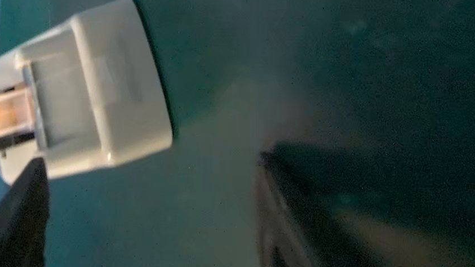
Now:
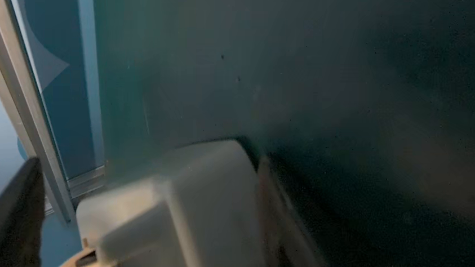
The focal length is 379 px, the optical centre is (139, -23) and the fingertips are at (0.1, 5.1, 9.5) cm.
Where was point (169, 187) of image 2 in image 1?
[75, 17]
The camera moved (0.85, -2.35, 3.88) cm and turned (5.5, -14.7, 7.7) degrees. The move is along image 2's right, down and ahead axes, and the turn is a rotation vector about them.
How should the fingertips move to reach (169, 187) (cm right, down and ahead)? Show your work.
In image 1: (75, 17)
Lens distortion: small
Corrected for the turn = (75, 17) rotated by (-5.5, 14.7, -7.7) degrees = (181, 56)
Parallax in y = 56 - 187 = -131 px
Pixels from centre = 56 - (-23) = 79 px
Depth = (focal length * move down - pixels from centre * move ahead) / parallax = (379 * (-2.35) - 79 * 3.88) / (-131) = (-890.65 - 306.52) / (-131) = -1197.17 / (-131) = 9.1 cm
Right of the camera: about 0.7 cm
Down from the camera: about 4.7 cm
From the fingertips = (right, down, depth) - fingertips = (0.7, 4.7, 9.1) - (0.1, 5.1, 9.5) = (0.6, -0.4, -0.4) cm
Between the fingers? yes
